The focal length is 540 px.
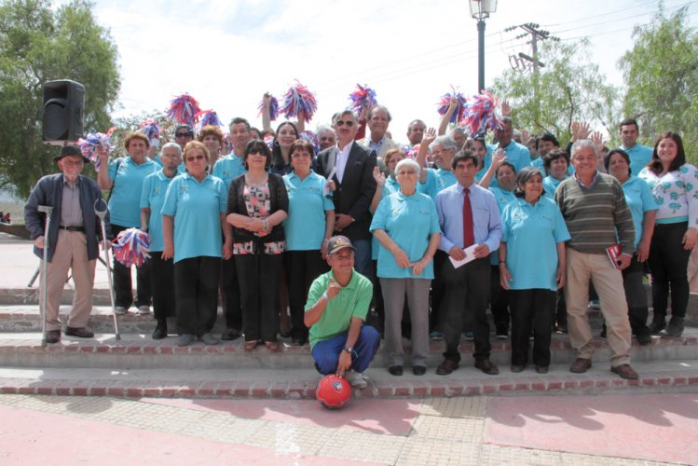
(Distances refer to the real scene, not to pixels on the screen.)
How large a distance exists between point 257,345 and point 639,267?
12.9 ft

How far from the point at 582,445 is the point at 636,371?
1.79 m

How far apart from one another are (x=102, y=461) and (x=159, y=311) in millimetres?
2378

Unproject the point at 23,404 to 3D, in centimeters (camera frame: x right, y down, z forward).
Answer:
(-273, 144, 453)

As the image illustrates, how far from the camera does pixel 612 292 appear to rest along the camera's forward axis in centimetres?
499

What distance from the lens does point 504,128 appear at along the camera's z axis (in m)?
6.55

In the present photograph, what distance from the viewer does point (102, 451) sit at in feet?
11.8

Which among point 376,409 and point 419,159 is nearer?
point 376,409

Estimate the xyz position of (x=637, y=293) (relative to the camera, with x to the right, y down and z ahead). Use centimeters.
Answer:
(292, 61, 545)

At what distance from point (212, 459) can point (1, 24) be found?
32.4 meters

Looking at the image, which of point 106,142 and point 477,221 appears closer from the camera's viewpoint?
point 477,221

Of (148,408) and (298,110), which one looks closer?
(148,408)

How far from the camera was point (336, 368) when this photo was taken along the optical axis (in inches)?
177

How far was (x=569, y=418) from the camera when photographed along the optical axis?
13.8ft

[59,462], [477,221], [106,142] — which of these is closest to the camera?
[59,462]

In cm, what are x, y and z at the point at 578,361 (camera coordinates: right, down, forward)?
(216, 121, 509)

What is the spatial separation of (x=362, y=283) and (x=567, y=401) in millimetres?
1998

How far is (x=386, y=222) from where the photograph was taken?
5.02 metres

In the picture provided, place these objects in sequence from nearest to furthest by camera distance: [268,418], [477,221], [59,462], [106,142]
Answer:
[59,462], [268,418], [477,221], [106,142]

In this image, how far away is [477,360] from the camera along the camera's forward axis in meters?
5.14

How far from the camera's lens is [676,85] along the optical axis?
18953 mm

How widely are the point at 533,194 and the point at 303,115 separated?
11.0 feet

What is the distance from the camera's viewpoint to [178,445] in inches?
146
